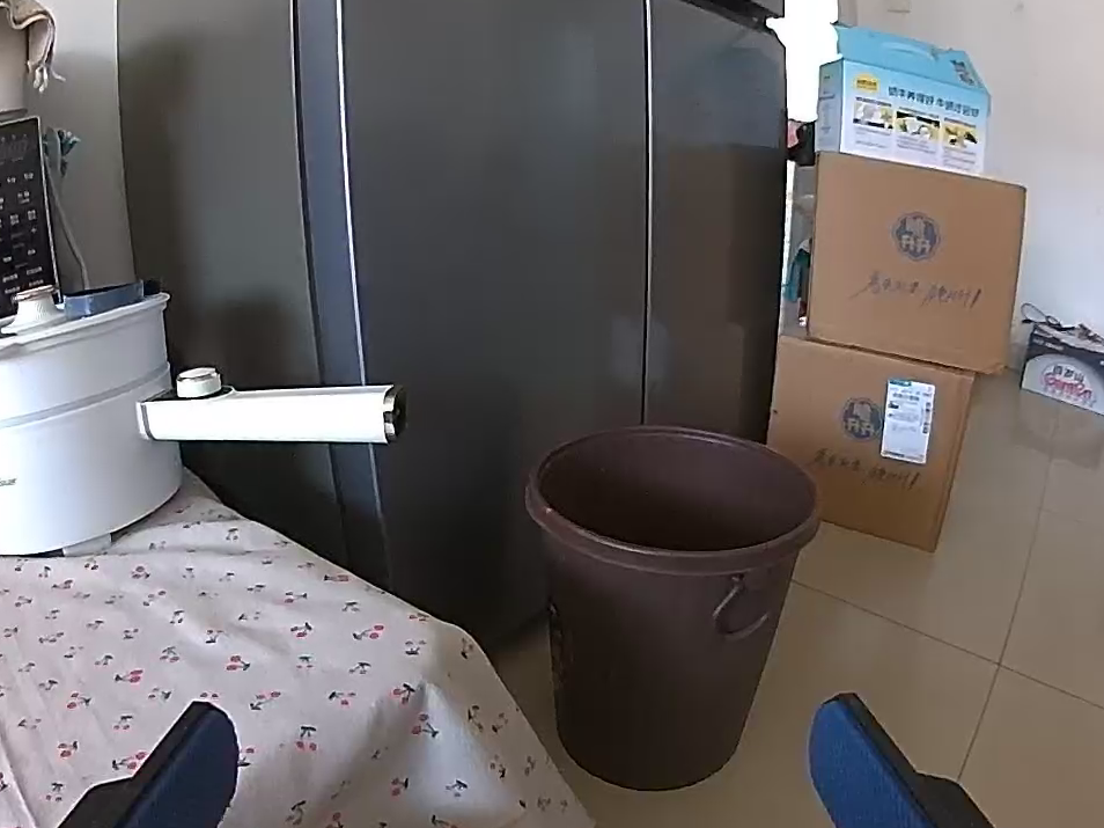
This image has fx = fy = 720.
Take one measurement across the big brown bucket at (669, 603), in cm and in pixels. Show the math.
Physical span ≈ 35.4 cm
Edges: (660, 427), (709, 776)
Span in pixels = √((709 - 660)² + (776 - 427)²) = 352 px
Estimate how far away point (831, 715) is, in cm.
10.0
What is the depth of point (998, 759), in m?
0.638
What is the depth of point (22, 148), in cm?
51.2
